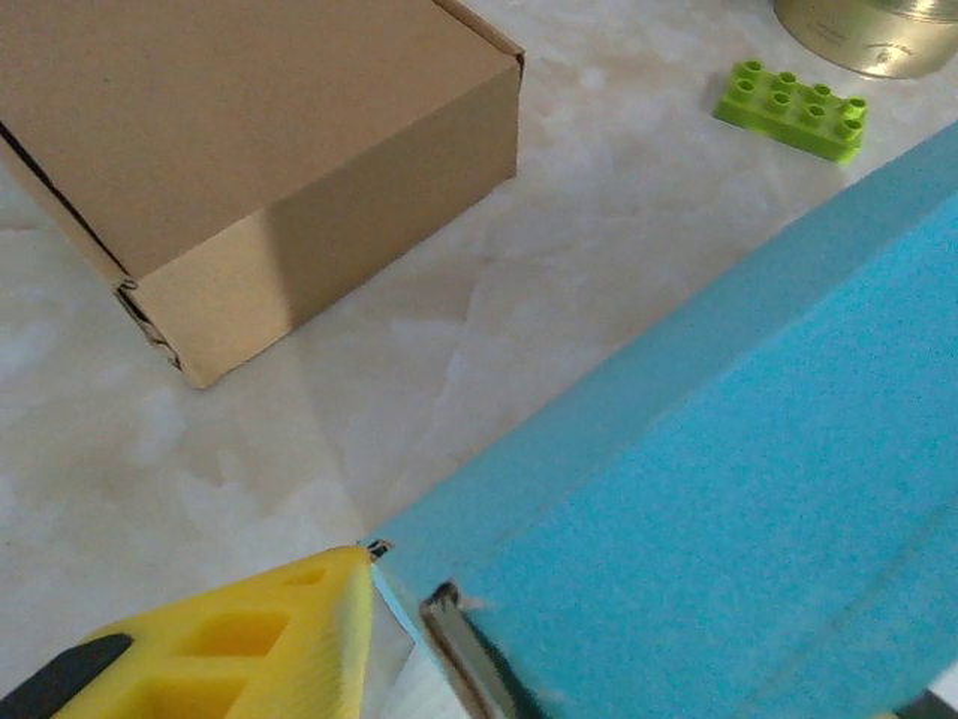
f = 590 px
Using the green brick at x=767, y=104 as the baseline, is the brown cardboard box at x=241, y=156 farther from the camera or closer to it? Closer.
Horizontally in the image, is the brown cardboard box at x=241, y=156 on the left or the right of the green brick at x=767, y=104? Left.
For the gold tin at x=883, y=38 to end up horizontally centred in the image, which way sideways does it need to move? Left.
